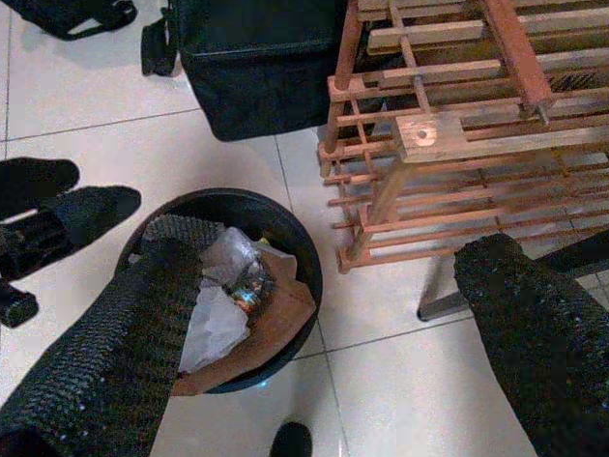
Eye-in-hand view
From the camera, how far is the spot at column 101, row 316, in centimeters? Roughly 6.4 cm from the viewpoint.
So how far away from us is the spot at column 582, row 27 in this picture, in centimeters? Somewhere near 32.7 cm.
How far from the spot at column 224, row 431 is the spot at column 544, row 14, in centimeters? Roughly 64.2 cm in a straight line.
depth from camera for the spot at column 379, row 409
In centimeters, please. The spot at column 379, row 409 sits about 60.9 cm away.
What's the z-distance of the spot at column 224, row 431 from the camera, in centimeters? Looks like 59.4 cm.
Is the spot at column 276, row 78 more distant from the camera than 32 cm? yes
is the spot at column 544, row 14 nearer to camera compared to the spot at column 97, row 319 no
what is distance between the spot at column 582, row 27 and the spot at column 97, row 319
In centimeters, please. approx 41.8 cm
